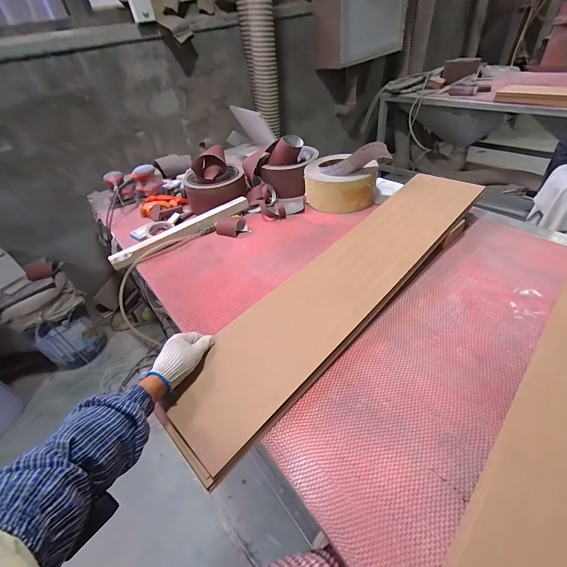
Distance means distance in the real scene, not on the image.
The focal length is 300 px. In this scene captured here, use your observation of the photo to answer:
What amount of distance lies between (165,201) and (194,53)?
1048 millimetres

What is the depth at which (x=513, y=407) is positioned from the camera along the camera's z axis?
0.481 m

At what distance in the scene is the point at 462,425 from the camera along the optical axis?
19.44 inches

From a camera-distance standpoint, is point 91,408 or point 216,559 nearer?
point 91,408

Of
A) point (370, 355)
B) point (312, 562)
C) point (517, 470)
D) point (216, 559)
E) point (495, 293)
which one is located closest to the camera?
point (517, 470)

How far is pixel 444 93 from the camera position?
2073 millimetres

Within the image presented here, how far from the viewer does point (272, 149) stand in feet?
3.705

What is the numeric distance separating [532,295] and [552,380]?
0.871 ft

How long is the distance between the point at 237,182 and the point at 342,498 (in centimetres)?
104.1

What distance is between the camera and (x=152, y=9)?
4.774 feet

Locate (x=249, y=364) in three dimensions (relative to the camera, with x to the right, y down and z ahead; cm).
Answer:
(-6.5, 15.3, 57.5)

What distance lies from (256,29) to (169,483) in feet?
7.009

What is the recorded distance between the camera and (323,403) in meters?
0.542

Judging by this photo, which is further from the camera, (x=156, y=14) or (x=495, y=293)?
(x=156, y=14)

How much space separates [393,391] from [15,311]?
149.9 cm

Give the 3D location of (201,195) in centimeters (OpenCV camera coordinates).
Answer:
(-31.0, -33.2, 113.4)

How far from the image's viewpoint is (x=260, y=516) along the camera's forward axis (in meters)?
1.057

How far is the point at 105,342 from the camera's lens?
171.3 cm

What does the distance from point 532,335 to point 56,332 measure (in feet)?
5.807

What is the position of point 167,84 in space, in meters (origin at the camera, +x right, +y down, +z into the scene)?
(-0.641, -1.097, 1.666)

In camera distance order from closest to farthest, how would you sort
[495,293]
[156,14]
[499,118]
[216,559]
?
[495,293]
[216,559]
[156,14]
[499,118]

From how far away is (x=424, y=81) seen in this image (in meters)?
2.269

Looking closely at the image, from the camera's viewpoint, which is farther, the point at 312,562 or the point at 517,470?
the point at 312,562
